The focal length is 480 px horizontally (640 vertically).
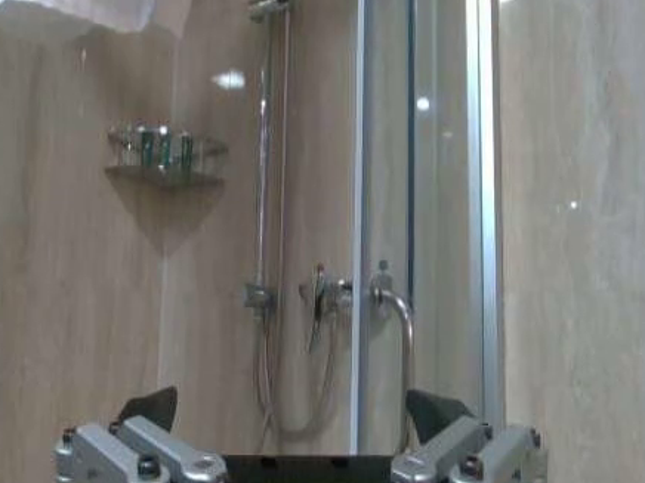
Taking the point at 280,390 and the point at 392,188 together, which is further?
the point at 280,390

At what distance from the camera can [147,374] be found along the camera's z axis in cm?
121.4

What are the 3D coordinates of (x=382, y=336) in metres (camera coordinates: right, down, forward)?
(0.064, 0.074, 0.516)

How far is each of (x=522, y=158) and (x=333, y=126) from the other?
1.243 feet

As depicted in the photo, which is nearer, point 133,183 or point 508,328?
point 508,328

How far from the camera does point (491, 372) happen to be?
2.604ft

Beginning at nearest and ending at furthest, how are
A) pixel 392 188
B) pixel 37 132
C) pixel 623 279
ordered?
pixel 392 188 → pixel 623 279 → pixel 37 132

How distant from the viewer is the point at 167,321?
124.2cm

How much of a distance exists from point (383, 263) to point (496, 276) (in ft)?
1.183

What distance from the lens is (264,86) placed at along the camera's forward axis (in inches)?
44.75

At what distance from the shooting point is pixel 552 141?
32.73 inches

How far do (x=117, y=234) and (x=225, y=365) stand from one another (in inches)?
14.34

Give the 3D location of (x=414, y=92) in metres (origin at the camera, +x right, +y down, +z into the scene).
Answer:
(0.108, -0.131, 0.577)

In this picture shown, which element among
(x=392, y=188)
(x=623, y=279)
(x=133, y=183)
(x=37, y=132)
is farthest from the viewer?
(x=133, y=183)

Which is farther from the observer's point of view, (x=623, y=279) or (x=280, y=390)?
(x=280, y=390)

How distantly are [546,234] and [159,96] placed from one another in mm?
973

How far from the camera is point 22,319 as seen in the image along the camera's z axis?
3.084ft

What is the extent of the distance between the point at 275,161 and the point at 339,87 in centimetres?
18.7

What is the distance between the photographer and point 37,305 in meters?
0.970

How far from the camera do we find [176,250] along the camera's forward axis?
1.257 meters

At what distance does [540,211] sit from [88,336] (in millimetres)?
949

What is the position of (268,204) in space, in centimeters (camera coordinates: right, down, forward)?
(-12.0, -6.5, 110.2)

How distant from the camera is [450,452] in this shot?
0.138 metres
